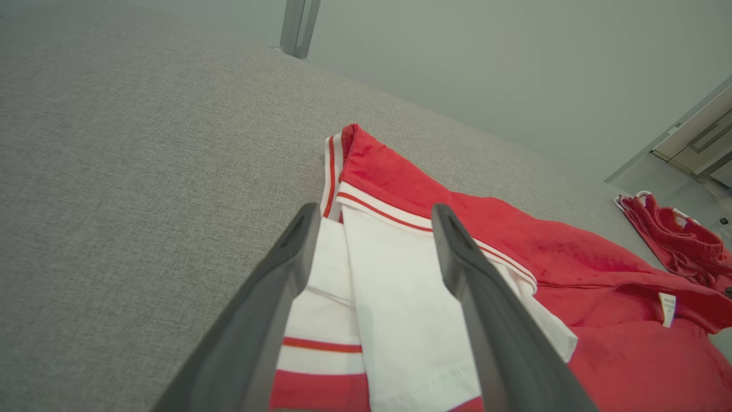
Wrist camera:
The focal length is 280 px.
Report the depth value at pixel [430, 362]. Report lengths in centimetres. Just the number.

13.6

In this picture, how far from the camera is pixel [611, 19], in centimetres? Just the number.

53.4

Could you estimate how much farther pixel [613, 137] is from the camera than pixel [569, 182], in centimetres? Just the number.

30.0

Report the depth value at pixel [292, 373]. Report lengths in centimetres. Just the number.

11.4

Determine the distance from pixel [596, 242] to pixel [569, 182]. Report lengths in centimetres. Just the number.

19.8

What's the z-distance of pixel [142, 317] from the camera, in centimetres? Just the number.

12.1

